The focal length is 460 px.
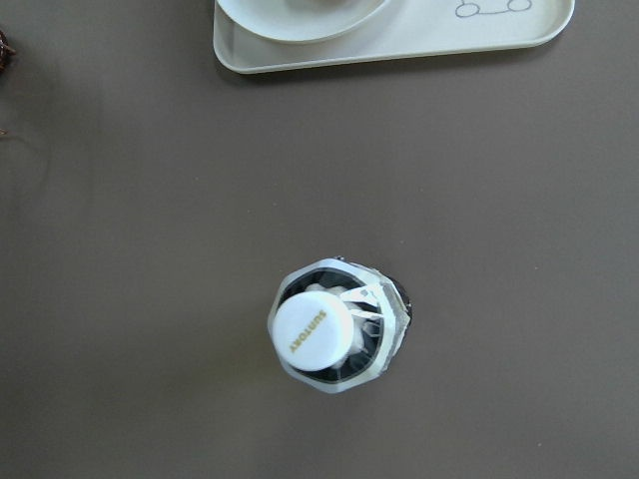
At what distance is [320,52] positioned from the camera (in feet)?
1.345

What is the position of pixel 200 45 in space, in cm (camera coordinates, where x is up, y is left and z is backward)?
(18.5, 11.6, -44.4)

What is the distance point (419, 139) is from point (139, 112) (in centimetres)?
27.1

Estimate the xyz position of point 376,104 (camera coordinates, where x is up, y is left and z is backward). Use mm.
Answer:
(115, -48, -397)

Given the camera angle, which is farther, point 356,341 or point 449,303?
point 449,303

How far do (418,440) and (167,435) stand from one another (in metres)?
0.217

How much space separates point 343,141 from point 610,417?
29.3 cm

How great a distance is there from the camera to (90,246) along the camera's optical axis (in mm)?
446

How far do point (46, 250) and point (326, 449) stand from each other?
33.0cm

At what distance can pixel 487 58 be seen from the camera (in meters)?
0.379

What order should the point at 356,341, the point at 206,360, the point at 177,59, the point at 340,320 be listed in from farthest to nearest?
1. the point at 177,59
2. the point at 206,360
3. the point at 356,341
4. the point at 340,320

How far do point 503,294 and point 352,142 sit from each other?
0.574 feet

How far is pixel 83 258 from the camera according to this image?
1.465 feet

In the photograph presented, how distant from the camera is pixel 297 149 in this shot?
40.9 cm

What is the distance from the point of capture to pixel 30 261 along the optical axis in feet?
1.512

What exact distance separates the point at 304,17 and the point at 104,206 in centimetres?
25.9

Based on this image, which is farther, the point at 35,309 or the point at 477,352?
the point at 35,309

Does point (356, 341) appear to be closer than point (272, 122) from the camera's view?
Yes

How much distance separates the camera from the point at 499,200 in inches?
14.36

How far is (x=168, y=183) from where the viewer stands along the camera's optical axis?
0.434 m

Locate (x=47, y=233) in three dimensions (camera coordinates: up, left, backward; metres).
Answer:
(0.005, 0.273, -0.460)

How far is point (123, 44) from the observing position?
46.4cm

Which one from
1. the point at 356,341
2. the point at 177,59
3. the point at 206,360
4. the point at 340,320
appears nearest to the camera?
the point at 340,320
